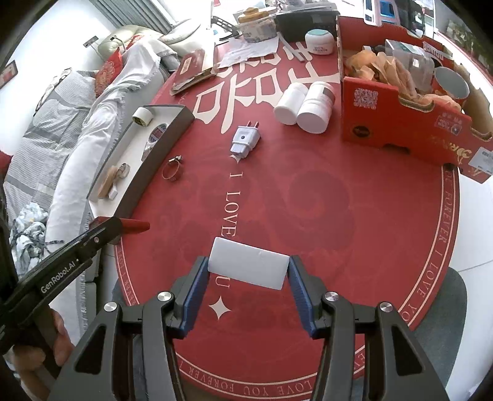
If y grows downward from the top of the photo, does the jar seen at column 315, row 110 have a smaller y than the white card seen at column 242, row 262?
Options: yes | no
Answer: yes
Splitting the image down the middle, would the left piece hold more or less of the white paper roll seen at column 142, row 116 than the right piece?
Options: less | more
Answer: more
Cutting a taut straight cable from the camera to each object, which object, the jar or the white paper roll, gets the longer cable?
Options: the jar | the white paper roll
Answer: the white paper roll
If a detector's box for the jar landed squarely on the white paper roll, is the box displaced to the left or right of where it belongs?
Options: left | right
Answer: left
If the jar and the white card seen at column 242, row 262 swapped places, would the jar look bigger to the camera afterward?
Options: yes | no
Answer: yes
